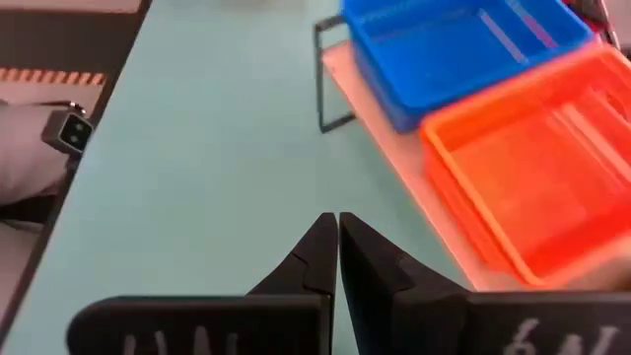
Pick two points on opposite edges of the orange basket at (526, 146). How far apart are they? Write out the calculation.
Real span ≈ 12.4 cm
Edge pixels: (511, 80), (592, 266)
Span in the image = √((592 − 511)² + (266 − 80)²) = 203 px
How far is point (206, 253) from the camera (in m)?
0.393
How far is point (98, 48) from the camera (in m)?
1.833
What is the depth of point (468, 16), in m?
0.300
